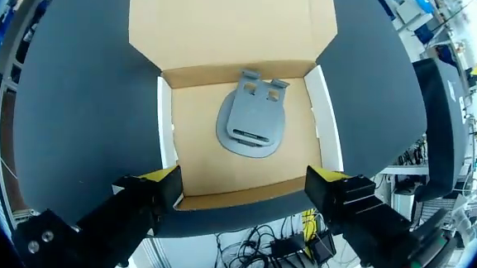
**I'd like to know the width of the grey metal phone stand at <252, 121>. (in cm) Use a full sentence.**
The width across the grey metal phone stand at <252, 121> works out to 8.2 cm.

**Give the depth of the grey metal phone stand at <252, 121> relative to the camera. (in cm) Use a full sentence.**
The grey metal phone stand at <252, 121> sits 20.6 cm from the camera.

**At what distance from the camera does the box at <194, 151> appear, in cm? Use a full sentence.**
In this image, the depth of the box at <194, 151> is roughly 20.3 cm.

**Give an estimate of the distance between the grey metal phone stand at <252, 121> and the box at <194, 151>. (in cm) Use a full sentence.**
As the crow flies, the grey metal phone stand at <252, 121> to the box at <194, 151> is 8.0 cm.

